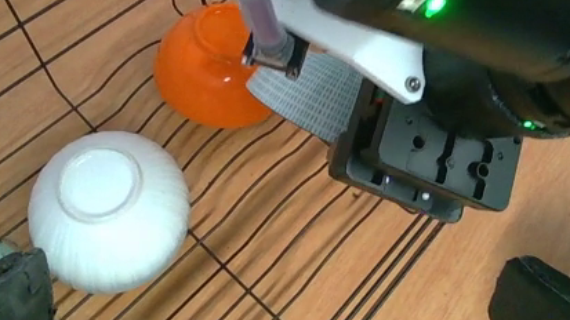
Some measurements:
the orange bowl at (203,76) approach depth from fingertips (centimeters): 31.2
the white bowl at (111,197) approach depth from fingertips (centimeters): 22.0
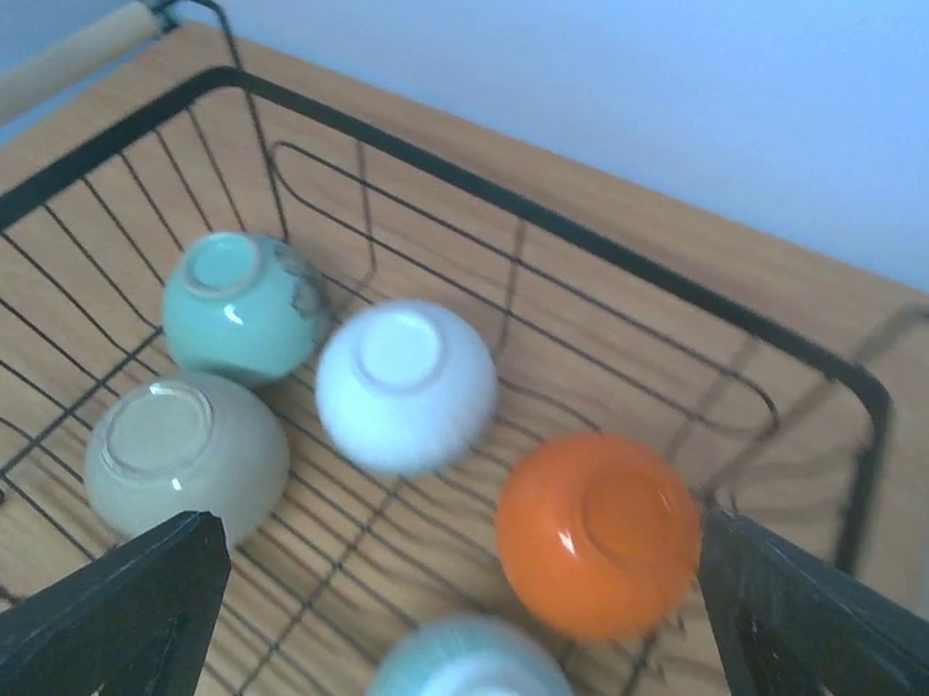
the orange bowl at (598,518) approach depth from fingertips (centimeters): 15.1
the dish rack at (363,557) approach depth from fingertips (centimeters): 19.0
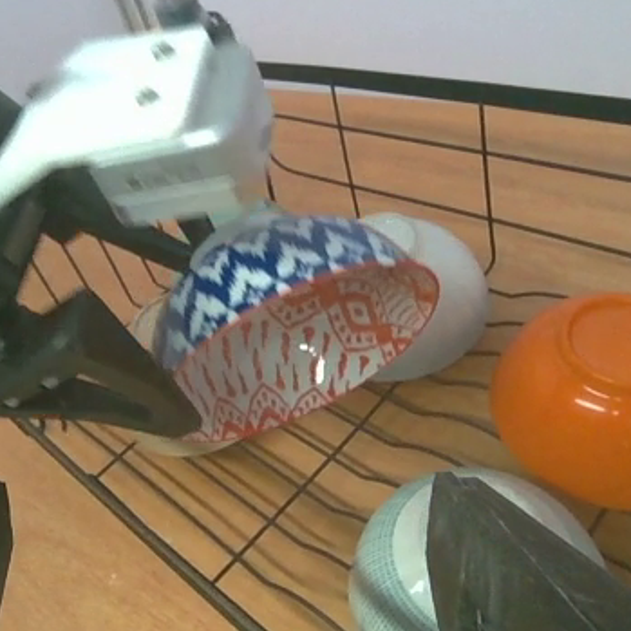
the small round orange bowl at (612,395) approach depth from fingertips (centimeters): 19.5
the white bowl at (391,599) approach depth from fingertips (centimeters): 13.2
